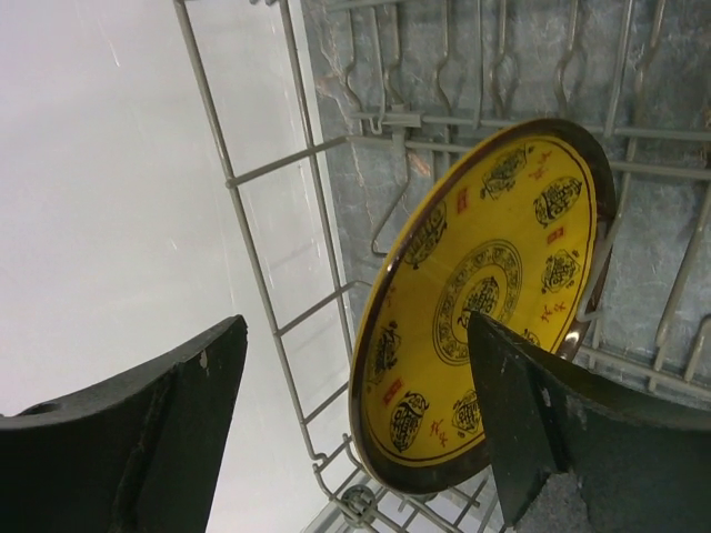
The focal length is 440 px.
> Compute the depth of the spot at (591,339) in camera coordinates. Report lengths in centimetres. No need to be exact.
Looks like 23 centimetres.
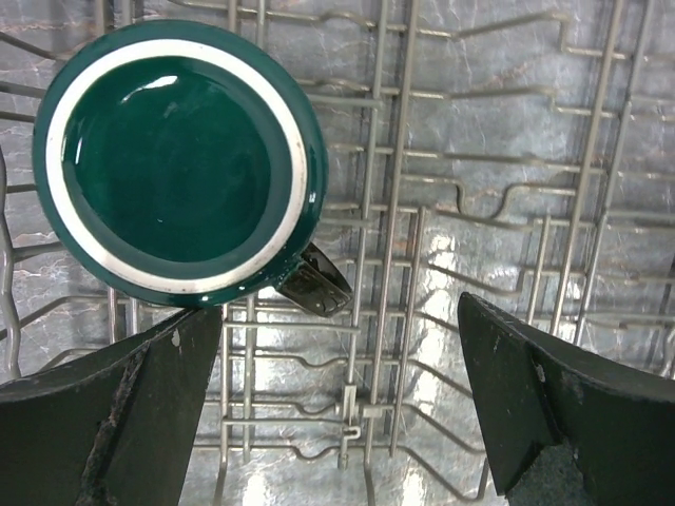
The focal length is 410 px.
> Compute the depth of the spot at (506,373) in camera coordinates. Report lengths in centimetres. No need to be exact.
Looks like 11 centimetres.
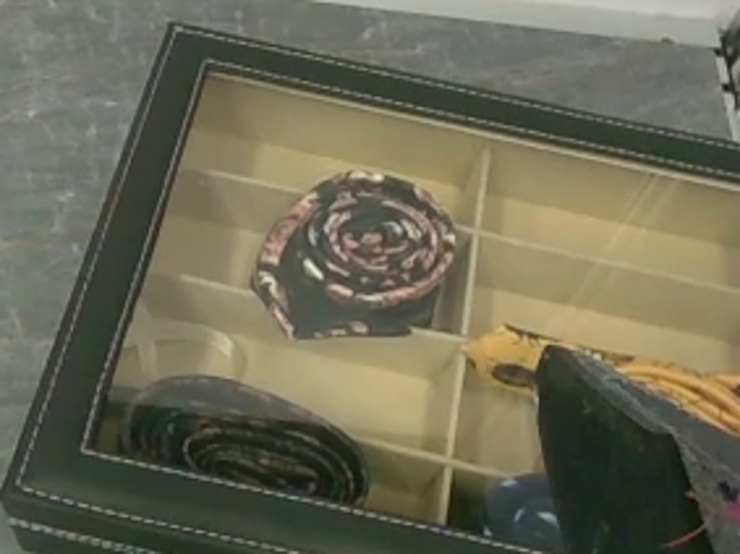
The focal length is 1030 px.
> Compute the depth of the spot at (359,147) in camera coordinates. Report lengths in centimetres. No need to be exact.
Looks like 51 centimetres.
